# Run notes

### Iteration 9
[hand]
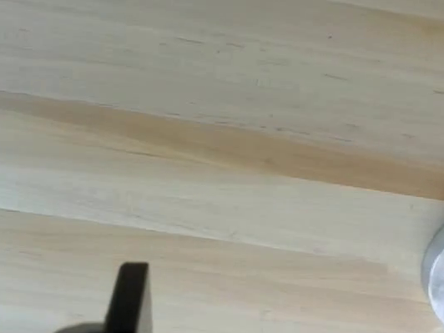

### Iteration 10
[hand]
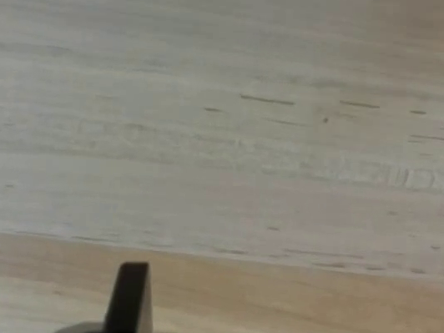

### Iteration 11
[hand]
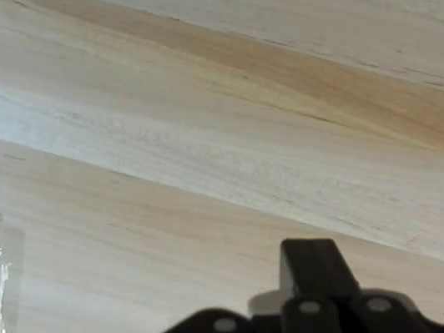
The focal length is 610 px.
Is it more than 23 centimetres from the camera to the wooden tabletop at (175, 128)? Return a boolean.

True

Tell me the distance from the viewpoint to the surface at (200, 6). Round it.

34 centimetres.

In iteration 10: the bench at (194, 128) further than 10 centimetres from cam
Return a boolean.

True

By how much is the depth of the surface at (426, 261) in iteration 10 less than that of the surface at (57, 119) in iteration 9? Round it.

24 centimetres.

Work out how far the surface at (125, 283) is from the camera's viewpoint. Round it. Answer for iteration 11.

42 centimetres.

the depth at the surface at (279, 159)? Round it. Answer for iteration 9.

47 centimetres.

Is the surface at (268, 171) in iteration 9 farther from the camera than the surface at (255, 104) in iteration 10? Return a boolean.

True

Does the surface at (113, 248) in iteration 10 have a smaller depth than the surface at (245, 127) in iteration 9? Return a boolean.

True

